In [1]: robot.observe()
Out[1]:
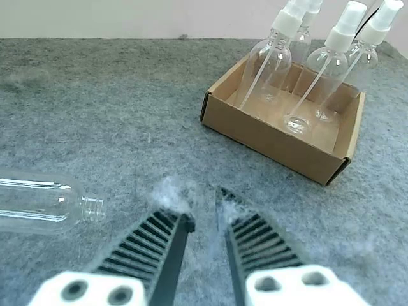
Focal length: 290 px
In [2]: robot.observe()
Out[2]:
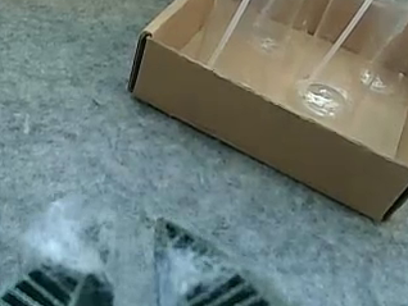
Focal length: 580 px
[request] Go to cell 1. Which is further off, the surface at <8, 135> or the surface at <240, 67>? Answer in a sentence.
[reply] The farther one is the surface at <240, 67>.
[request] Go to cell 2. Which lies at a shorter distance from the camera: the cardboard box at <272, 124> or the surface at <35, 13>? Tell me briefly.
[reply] the cardboard box at <272, 124>
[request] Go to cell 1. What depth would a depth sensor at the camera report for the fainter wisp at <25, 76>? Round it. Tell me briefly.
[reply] 13 inches.
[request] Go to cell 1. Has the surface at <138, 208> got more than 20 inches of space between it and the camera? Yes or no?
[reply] No.
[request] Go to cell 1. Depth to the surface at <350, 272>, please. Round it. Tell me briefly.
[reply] 9 inches, roughly.
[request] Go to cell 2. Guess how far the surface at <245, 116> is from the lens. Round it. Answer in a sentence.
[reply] It's roughly 12 inches from the lens.
